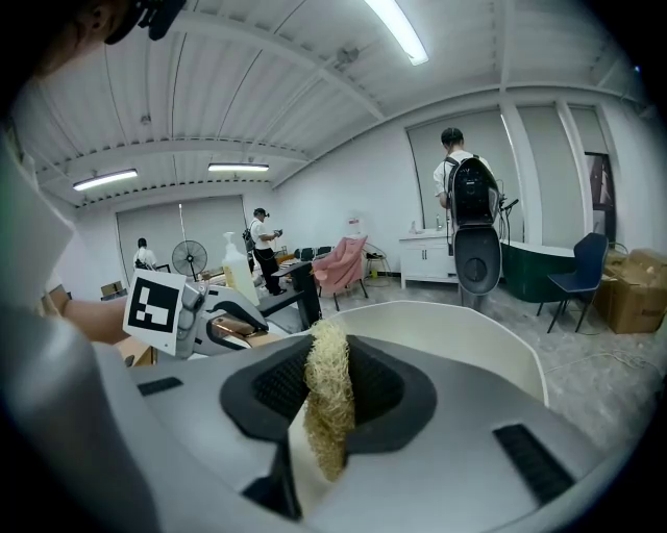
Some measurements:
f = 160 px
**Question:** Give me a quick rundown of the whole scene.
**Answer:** Fisheye view of a bright white room with strip lights on the ceiling, seen over a grey gripper. A few people in white tops are working around the room, one of them wearing a black backpack. There's also a standing fan, a spray bottle, a pink-draped chair, a white cabinet, a dark blue chair and some brown boxes.

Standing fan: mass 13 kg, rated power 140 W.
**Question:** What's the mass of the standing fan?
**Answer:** The standing fan's mass is 13 kg.

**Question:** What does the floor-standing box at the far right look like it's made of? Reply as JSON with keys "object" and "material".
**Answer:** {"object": "box", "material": "cardboard"}

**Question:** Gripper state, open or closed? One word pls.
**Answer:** Closed

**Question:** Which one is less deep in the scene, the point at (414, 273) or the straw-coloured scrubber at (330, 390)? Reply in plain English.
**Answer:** Of the point at (414, 273) and the straw-coloured scrubber at (330, 390), the shallower in depth is the straw-coloured scrubber at (330, 390).

